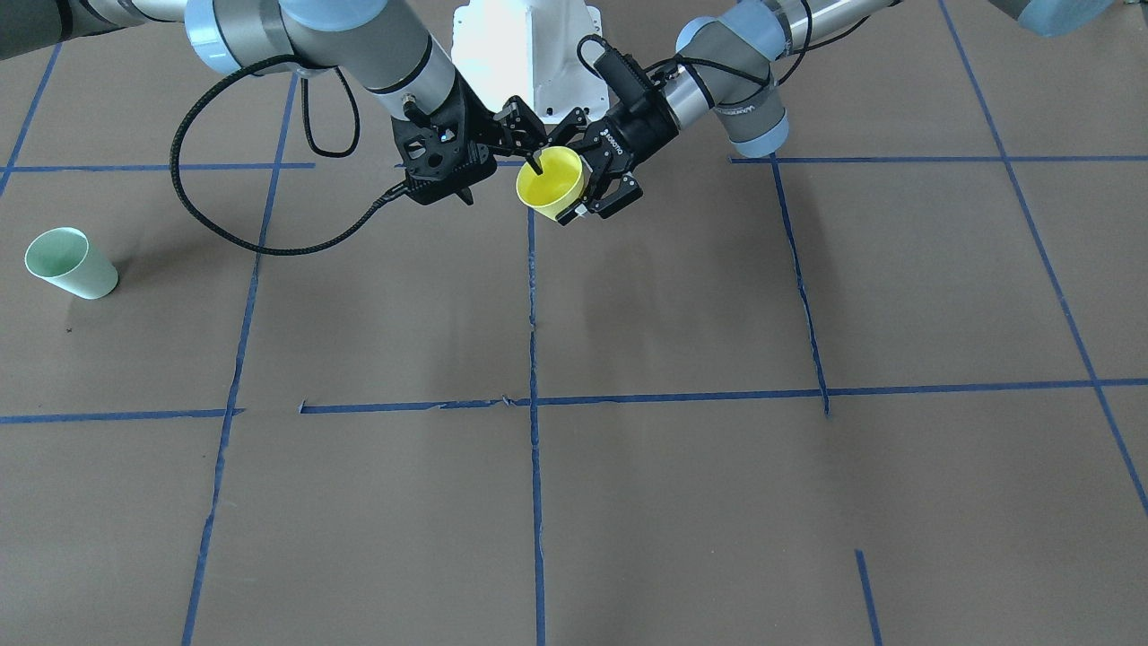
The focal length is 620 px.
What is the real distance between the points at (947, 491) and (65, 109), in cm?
143.9
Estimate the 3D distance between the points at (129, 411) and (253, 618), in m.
0.323
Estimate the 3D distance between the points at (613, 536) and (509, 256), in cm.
42.4
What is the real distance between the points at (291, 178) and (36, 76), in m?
0.481
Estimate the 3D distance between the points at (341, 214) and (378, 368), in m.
0.260
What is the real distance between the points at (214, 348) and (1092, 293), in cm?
128.6
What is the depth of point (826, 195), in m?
1.000
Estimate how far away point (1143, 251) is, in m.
0.977
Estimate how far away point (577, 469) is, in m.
0.801
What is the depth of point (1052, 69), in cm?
113.6
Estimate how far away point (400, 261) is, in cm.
91.6
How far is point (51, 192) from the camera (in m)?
0.928
